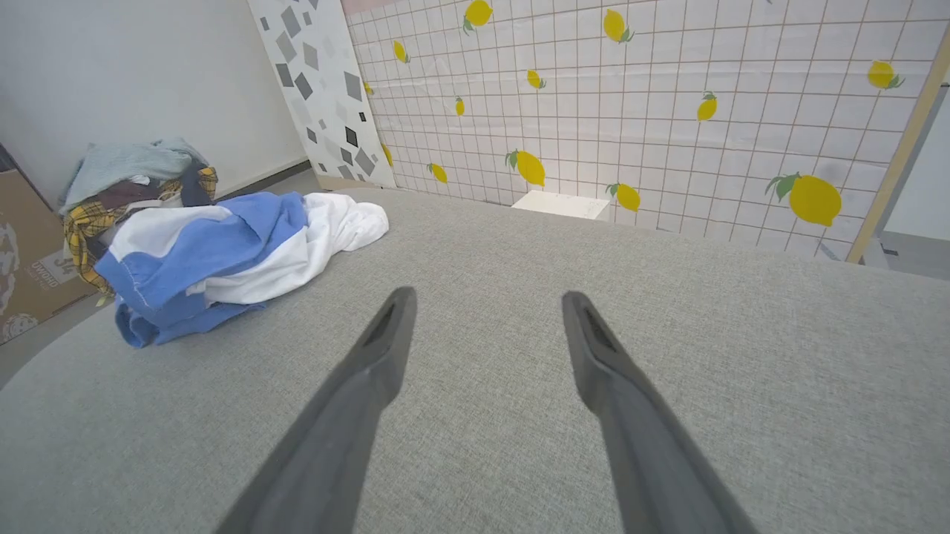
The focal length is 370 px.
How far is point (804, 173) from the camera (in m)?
0.628
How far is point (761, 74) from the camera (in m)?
0.596
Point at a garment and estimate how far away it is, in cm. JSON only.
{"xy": [199, 262], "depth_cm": 27.4}
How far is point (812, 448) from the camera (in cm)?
16.4
